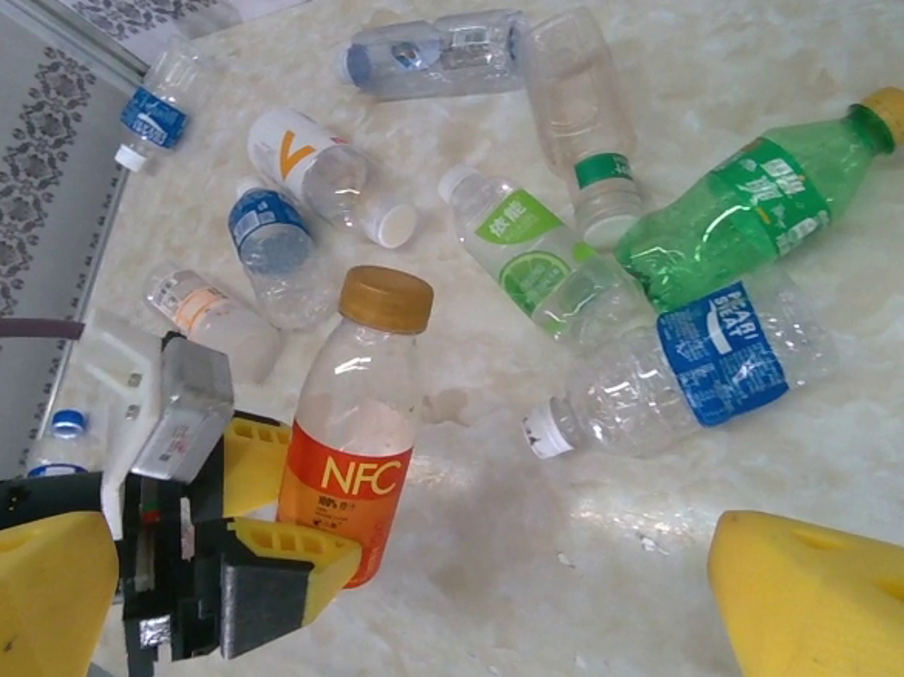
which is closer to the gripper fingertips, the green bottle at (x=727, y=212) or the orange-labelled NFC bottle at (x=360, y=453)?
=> orange-labelled NFC bottle
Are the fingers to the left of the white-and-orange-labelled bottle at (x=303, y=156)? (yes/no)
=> No.
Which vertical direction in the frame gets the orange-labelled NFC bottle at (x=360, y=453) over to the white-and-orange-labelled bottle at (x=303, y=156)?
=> up
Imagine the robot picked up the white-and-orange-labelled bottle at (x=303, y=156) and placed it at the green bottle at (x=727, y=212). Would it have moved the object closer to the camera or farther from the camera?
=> closer
